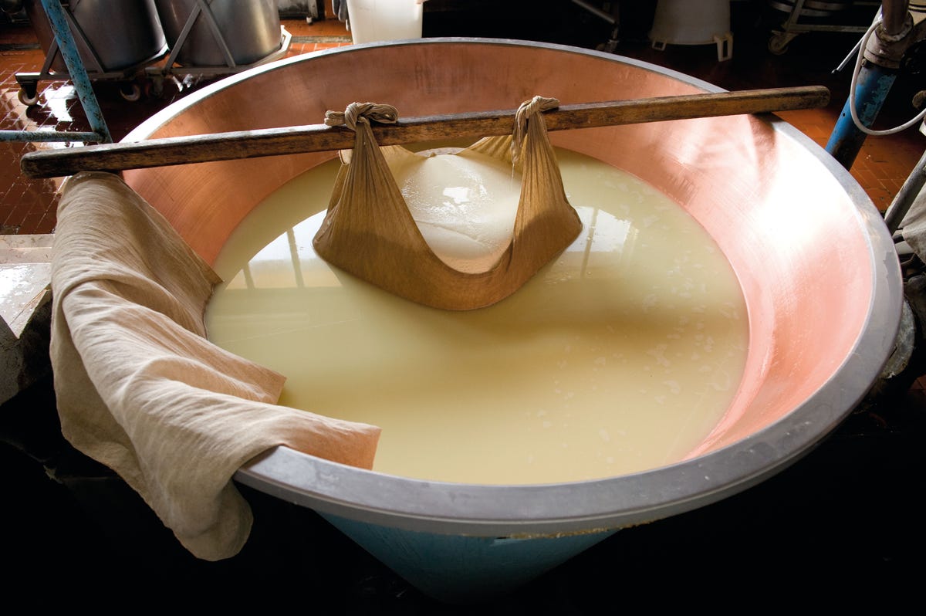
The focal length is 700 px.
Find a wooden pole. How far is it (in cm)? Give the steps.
Pixel: (403, 130)
Opposite edges: (20, 164), (826, 92)
Apparent size = √((826 - 20)² + (164 - 92)²) = 809 px
Actual size ≈ 165.8 cm
Distance = focal length × actual size / apparent size = 700 × 165.8 / 809 = 143.5 cm
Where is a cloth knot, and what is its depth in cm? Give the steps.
Pixel: (362, 115)
Opposite edges: (325, 119), (398, 112)
Apparent size = √((398 - 325)² + (119 - 112)²) = 73 px
Actual size ≈ 14.7 cm
Distance = focal length × actual size / apparent size = 700 × 14.7 / 73 = 141.0 cm
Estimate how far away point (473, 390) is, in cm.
138.7
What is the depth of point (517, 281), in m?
1.60
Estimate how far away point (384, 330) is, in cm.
151.5
